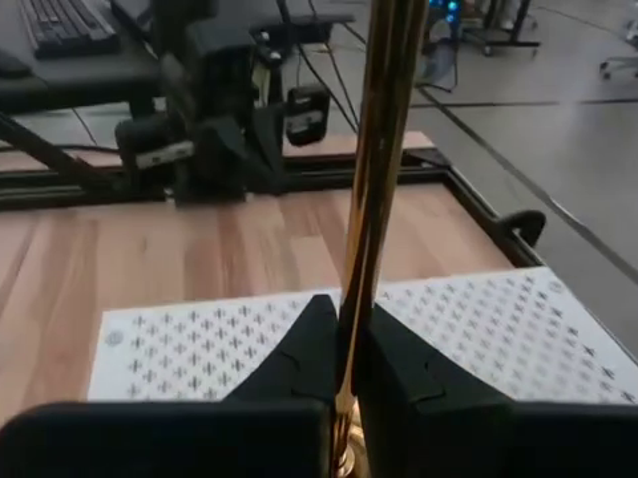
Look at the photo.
(1) Camera distance of the surface at (610, 32)?
Solution: about 198.6 inches
(2) Is the surface at (56, 21) further away from the camera than the surface at (525, 120)?
Solution: nope
(3) Guess how far the surface at (508, 235) is from the lens.
Solution: about 22.6 inches
